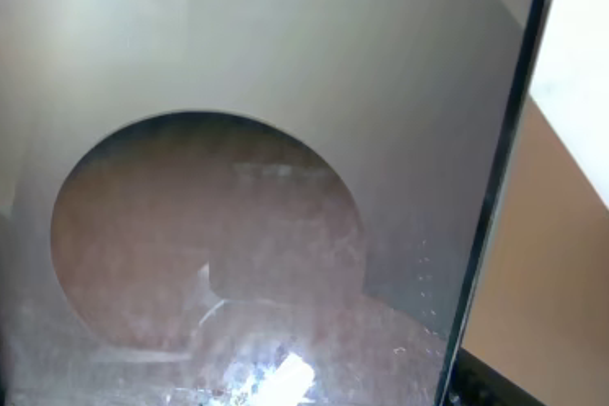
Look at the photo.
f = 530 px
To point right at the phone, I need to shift 0.0 cm to the left and 5.6 cm up.
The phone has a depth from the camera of 6.8 cm.
